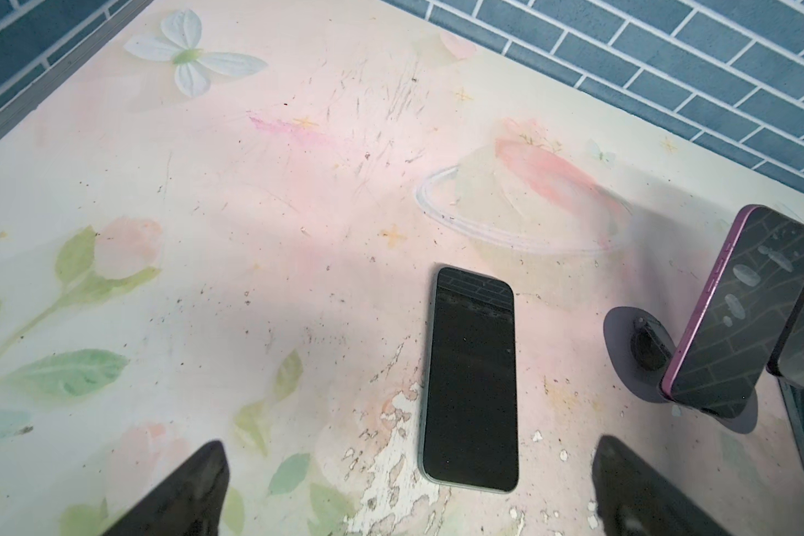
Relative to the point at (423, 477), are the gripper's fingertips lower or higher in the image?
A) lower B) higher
B) higher
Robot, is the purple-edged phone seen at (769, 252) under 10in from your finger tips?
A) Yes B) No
B) No
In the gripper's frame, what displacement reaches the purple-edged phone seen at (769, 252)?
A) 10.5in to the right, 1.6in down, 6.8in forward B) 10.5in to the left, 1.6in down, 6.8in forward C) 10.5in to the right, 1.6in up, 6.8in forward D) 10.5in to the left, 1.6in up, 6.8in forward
A) 10.5in to the right, 1.6in down, 6.8in forward
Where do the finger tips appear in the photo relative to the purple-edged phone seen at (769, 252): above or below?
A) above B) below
B) below
